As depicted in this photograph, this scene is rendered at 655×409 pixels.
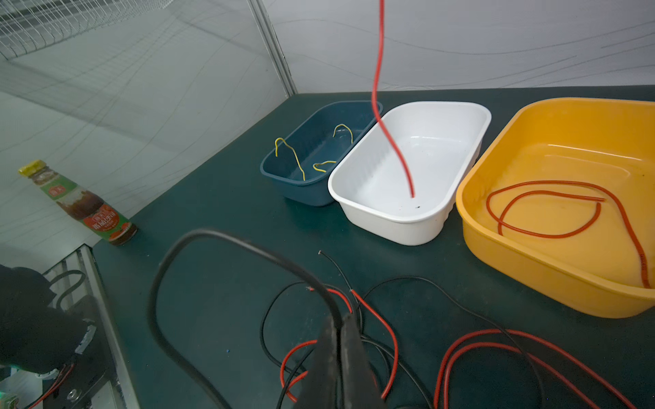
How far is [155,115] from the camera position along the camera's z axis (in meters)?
0.598

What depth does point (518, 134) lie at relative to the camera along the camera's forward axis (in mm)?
313

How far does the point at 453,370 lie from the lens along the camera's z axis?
0.198 m

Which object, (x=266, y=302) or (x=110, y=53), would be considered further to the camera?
(x=110, y=53)

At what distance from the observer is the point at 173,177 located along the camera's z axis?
2.158ft

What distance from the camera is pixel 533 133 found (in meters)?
0.324

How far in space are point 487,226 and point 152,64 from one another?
78.7cm

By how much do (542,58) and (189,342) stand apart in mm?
728

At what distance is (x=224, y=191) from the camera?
1.734 ft

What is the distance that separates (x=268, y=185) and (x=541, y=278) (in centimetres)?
44.7

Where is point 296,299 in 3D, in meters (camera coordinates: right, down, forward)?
(-0.052, 0.120, 0.288)

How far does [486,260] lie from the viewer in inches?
9.43

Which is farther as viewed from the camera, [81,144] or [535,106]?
[81,144]

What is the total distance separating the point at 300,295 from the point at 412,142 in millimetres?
318

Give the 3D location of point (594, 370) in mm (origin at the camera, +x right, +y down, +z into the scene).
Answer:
(194, 124, 173)

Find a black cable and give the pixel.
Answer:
(198, 232)

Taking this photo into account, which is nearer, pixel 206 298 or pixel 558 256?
pixel 558 256

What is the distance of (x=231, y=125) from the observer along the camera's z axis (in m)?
0.756
